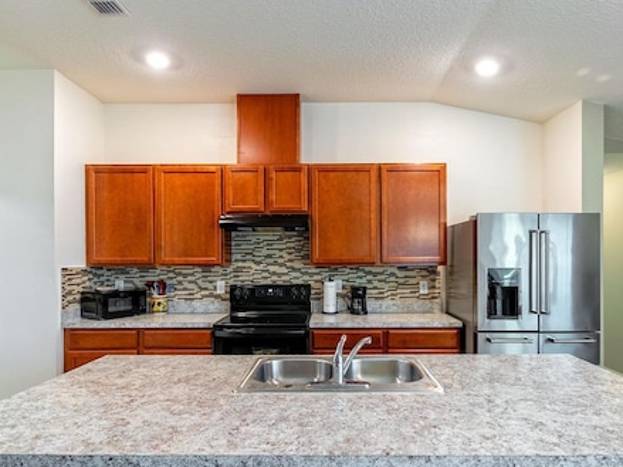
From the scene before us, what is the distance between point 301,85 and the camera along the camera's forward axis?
362 centimetres

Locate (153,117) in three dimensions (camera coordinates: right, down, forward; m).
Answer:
(-1.38, -1.02, 4.09)

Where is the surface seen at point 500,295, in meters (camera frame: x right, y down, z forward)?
(1.31, 0.44, 3.02)

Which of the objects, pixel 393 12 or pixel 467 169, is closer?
pixel 393 12

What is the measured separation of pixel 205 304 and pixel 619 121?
3.87 m

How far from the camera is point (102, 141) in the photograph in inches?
161

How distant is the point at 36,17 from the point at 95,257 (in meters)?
1.74

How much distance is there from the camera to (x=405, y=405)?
1370 mm

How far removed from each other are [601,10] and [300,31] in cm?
163

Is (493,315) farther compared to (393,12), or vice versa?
(493,315)

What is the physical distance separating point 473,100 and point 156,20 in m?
2.46

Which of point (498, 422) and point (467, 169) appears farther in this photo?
point (467, 169)

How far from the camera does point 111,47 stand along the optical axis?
301 cm

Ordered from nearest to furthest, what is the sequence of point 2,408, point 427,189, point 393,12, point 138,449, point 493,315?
point 138,449 < point 2,408 < point 393,12 < point 493,315 < point 427,189

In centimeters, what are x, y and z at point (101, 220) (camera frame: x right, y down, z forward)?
(-169, -10, 371)

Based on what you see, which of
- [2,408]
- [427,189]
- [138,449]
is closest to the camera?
[138,449]

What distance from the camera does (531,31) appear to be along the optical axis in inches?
101

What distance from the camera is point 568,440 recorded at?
3.53ft

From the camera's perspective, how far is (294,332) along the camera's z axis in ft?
10.5

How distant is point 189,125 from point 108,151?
2.48 feet

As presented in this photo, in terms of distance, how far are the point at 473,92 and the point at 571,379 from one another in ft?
8.47

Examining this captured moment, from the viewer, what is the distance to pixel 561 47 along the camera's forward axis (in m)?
2.70

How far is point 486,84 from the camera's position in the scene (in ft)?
11.1
